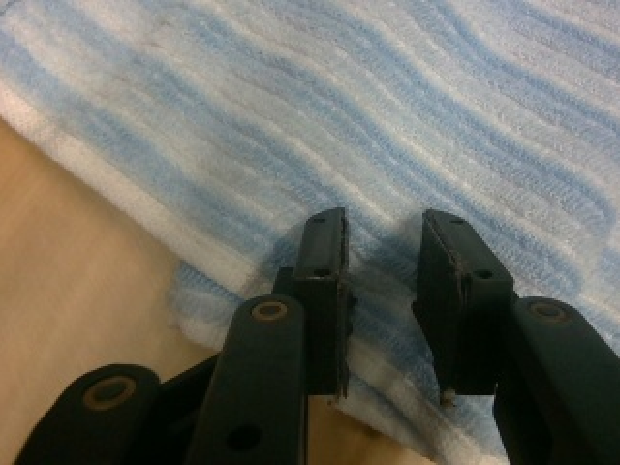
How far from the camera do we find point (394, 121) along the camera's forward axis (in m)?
0.11

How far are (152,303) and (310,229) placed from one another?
5.2 cm

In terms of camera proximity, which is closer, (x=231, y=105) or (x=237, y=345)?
(x=237, y=345)

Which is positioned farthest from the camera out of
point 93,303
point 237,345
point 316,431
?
point 93,303

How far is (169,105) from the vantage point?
0.13 m

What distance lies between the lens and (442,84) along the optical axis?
0.371ft

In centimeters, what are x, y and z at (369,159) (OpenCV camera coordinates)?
(1.5, -1.9, 10.8)

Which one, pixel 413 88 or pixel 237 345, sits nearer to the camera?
pixel 237 345

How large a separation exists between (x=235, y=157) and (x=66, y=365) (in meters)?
0.07

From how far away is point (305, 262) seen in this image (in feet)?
0.27

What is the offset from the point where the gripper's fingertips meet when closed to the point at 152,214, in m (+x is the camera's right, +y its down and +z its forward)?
(-0.062, -0.013, 0.007)

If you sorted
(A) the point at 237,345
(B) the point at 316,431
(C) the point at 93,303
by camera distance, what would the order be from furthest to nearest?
1. (C) the point at 93,303
2. (B) the point at 316,431
3. (A) the point at 237,345

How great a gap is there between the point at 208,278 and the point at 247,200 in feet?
0.07

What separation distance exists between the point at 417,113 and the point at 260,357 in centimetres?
7.9

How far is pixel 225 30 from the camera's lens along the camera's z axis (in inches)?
4.98

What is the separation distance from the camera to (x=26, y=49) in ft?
0.41

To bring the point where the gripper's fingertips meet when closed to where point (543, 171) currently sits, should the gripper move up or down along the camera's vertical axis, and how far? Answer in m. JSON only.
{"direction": "up", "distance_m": 0.024}

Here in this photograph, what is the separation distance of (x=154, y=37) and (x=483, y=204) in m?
0.11

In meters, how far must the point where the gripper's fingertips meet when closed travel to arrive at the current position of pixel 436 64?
0.06

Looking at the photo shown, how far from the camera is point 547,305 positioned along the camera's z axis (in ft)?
0.23

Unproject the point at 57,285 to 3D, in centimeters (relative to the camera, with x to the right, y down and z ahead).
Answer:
(-6.7, 1.4, 11.7)

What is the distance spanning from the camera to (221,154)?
0.355ft

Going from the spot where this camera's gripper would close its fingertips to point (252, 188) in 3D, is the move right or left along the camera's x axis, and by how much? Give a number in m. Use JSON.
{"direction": "left", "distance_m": 0.033}

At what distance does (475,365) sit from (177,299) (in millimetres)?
78

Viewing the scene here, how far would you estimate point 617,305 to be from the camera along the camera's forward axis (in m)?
0.10

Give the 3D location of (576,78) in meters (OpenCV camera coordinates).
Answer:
(0.075, -0.043, 0.112)

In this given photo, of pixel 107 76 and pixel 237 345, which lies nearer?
pixel 237 345
